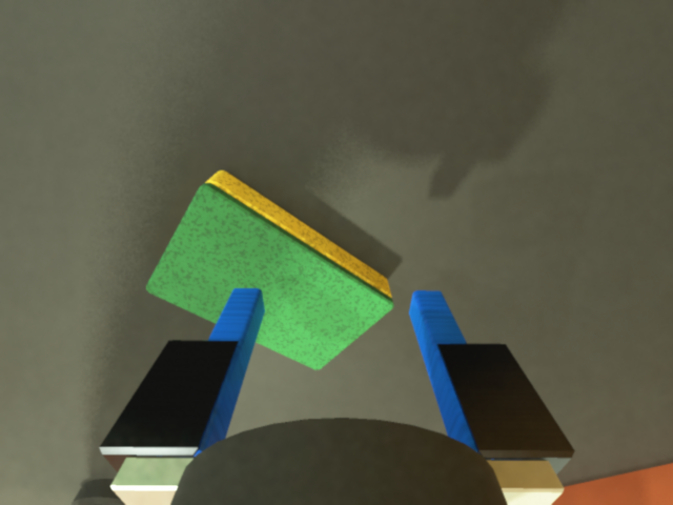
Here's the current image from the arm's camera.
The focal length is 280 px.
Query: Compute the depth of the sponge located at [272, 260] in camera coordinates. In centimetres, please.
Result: It's about 13.7 centimetres away.
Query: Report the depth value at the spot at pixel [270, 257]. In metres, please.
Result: Approximately 0.136 metres.
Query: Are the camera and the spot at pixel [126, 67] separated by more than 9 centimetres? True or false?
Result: true
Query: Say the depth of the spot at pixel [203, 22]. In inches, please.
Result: 4.2 inches, roughly.
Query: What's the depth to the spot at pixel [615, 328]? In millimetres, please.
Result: Somewhere near 199 millimetres.
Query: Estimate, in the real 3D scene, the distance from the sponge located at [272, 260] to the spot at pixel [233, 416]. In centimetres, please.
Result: About 19.8 centimetres, straight-line.
